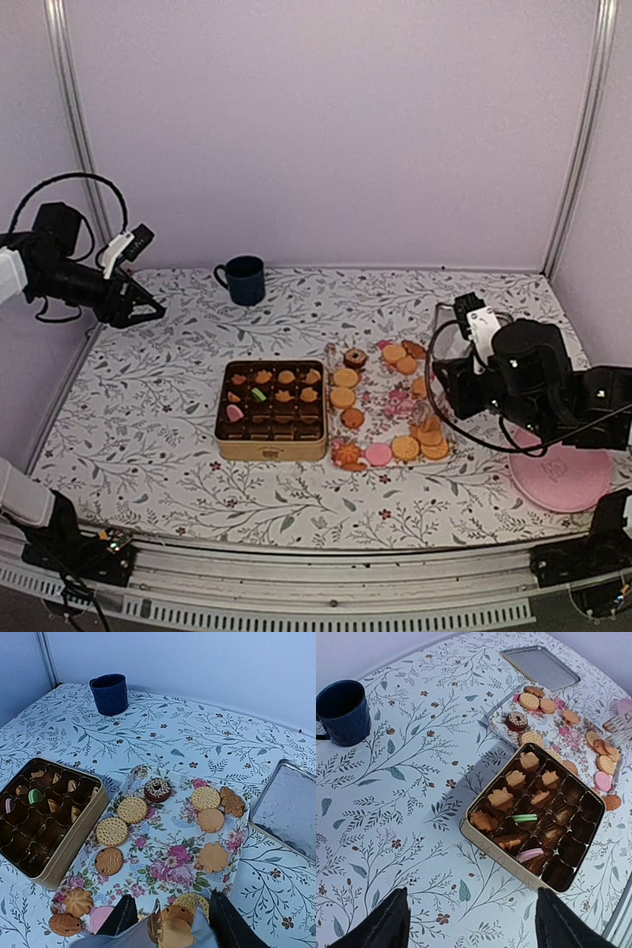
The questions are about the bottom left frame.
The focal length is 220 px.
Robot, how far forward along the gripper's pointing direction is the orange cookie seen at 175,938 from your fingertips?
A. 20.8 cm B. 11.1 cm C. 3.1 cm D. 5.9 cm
D.
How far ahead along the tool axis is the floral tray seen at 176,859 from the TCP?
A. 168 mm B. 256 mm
A.
